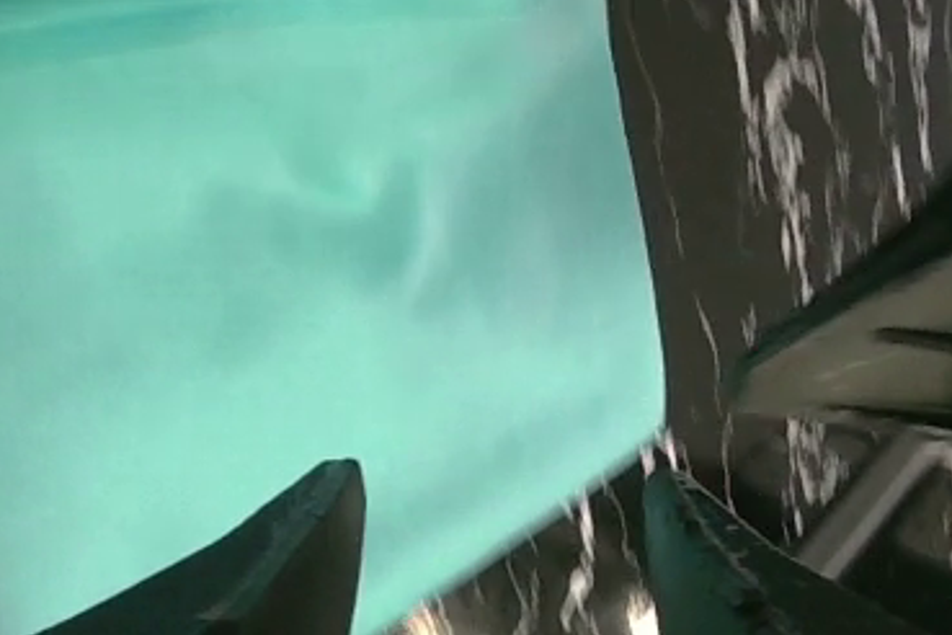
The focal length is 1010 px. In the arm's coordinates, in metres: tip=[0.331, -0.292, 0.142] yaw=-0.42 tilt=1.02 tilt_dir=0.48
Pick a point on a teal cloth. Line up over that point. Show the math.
Teal cloth: pixel (168, 65)
Spot straight below the gripper: (140, 392)
Gap right in the image ≈ 0.008 m
Gap up in the image ≈ 0.074 m
Image right, in the arm's axes = (cos(yaw), sin(yaw)) = (cos(-0.42), sin(-0.42)) = (0.913, -0.408)
Image up, in the arm's axes = (-sin(yaw), cos(yaw)) = (0.408, 0.913)
Move = gap right · image right + gap up · image up = 0.008 · (0.913, -0.408) + 0.074 · (0.408, 0.913) = (0.037, 0.064) m
Target = tip + move = (0.331, -0.292) + (0.037, 0.064) = (0.368, -0.228) m
Length of the move = √(0.037² + 0.064²) = 0.074 m
Already lined up (within 0.02 m)? 0.074 ≥ 0.02, so no
